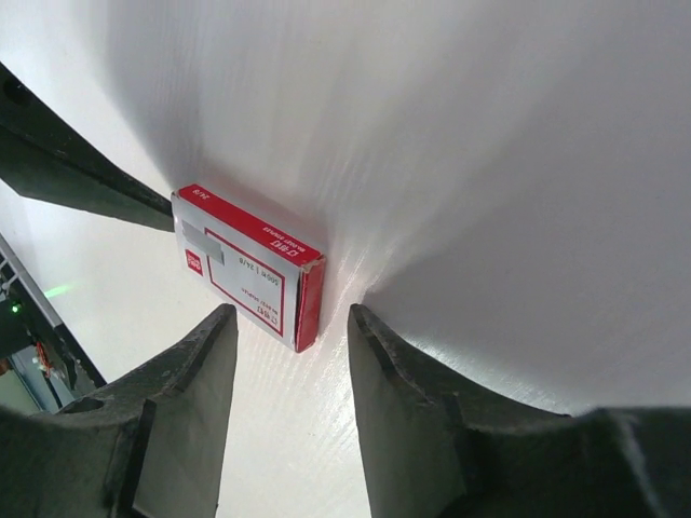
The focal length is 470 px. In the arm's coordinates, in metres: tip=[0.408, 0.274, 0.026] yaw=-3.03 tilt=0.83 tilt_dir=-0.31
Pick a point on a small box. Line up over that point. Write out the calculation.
Small box: at (257, 264)
Where the gripper would land: (302, 305)
Error right in the picture ≈ -0.020 m
Error up in the picture ≈ 0.007 m
Picture right, in the arm's axes = (cos(yaw), sin(yaw)) = (cos(-3.03), sin(-3.03)) = (-0.994, -0.111)
Picture up, in the arm's axes = (-sin(yaw), cos(yaw)) = (0.111, -0.994)
Move = error right * picture right + error up * picture up = -0.020 * (-0.994, -0.111) + 0.007 * (0.111, -0.994) = (0.021, -0.005) m
Target = tip + move = (0.408, 0.274) + (0.021, -0.005) = (0.429, 0.269) m
Distance to move = sqrt(0.021^2 + (-0.005)^2) = 0.022 m
Lined up before the move (within 0.02 m)? 0.022 >= 0.02, so no
